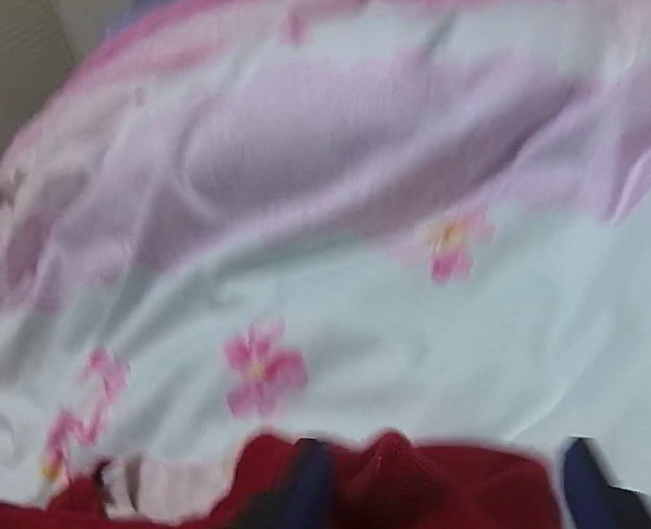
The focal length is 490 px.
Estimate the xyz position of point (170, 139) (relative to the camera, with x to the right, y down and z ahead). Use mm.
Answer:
(-109, -85, 314)

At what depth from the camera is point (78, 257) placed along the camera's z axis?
345 millimetres

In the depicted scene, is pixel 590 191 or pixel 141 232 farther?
pixel 141 232

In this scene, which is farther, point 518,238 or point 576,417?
point 518,238

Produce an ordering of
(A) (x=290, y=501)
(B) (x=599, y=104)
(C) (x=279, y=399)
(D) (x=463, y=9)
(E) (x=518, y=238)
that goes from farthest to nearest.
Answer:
(D) (x=463, y=9) → (B) (x=599, y=104) → (E) (x=518, y=238) → (C) (x=279, y=399) → (A) (x=290, y=501)

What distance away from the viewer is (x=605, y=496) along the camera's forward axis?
7.7 cm

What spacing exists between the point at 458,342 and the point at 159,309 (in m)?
0.186

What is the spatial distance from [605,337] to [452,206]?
120 millimetres

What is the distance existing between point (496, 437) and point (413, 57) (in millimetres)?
225

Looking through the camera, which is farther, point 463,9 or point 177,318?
point 463,9

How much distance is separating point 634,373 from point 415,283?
0.376ft

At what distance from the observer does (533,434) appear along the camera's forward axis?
174 mm

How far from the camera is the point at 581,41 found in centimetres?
30.5

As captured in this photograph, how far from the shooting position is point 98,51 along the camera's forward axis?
1121 millimetres

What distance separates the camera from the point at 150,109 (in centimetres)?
36.1

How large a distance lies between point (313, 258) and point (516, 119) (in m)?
0.152

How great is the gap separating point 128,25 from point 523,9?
1230 millimetres

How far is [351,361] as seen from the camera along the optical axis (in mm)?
223

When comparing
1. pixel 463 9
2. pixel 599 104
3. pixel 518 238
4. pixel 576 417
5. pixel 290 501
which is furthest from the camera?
pixel 463 9

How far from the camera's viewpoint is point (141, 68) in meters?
0.709

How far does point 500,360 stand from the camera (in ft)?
0.672

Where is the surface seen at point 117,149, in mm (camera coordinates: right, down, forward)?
(-172, -94, 362)

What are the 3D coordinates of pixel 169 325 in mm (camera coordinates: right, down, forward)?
(-98, 35, 289)
